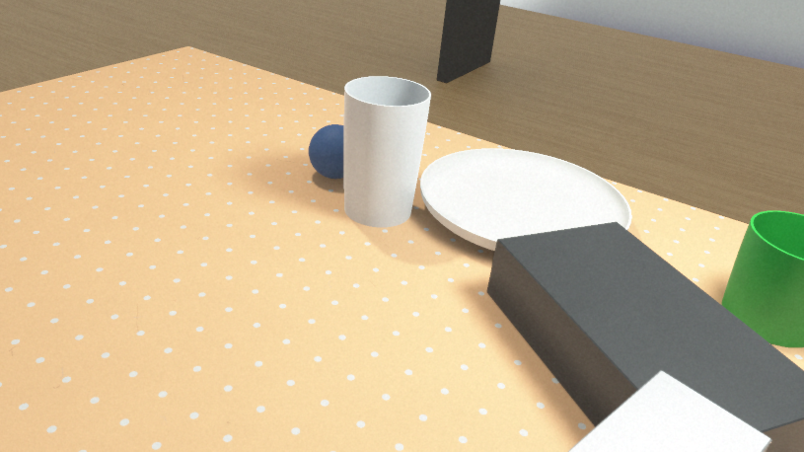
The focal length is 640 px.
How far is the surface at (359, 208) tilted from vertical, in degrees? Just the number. 4
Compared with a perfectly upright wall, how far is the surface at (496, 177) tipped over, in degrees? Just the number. 90
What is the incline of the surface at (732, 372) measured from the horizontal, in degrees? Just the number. 0
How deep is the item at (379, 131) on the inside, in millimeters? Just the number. 117
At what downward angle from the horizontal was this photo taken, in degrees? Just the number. 31
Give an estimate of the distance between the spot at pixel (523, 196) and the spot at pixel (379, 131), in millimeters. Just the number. 196
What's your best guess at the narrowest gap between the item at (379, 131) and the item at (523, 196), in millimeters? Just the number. 7
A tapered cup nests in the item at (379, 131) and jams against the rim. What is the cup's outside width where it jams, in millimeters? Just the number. 74
